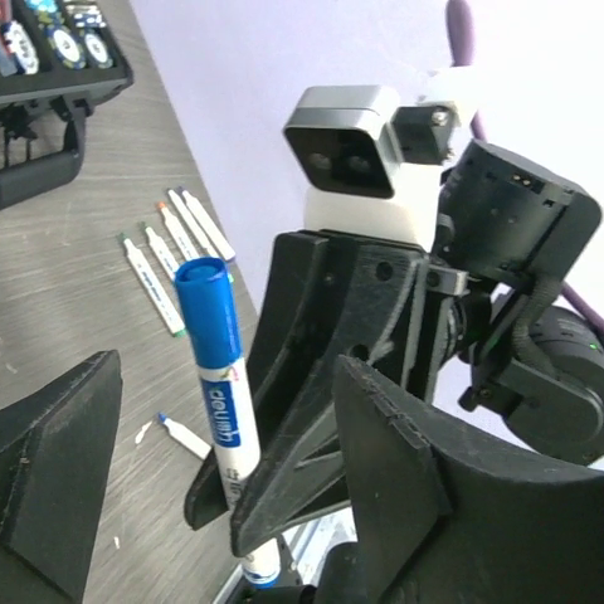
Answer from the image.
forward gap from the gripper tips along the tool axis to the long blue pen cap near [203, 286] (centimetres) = 1.8
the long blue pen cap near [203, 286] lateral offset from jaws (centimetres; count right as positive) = -0.6
